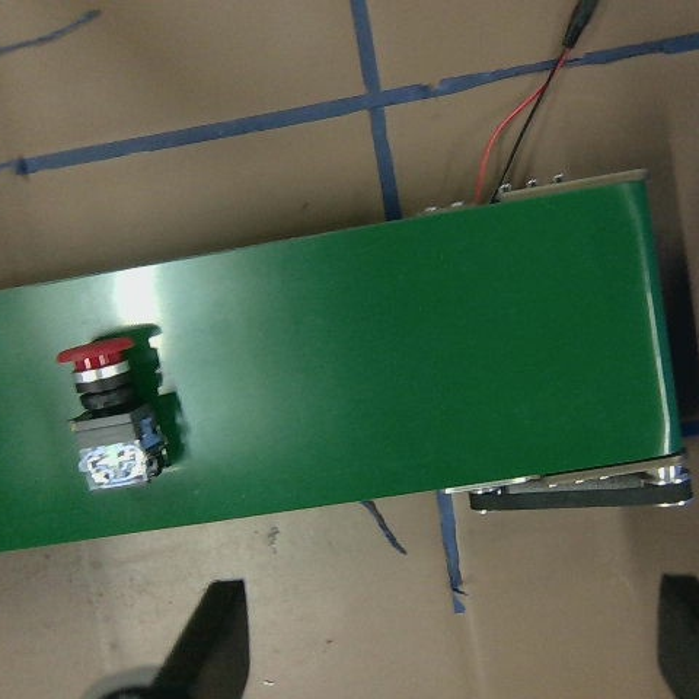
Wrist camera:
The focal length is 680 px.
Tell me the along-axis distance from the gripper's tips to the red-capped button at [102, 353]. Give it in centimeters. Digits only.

20.9

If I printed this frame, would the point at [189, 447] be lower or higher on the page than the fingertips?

higher

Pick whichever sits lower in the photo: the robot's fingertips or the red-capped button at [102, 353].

the robot's fingertips

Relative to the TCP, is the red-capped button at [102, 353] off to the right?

no

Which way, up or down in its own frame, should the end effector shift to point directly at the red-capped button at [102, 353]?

up

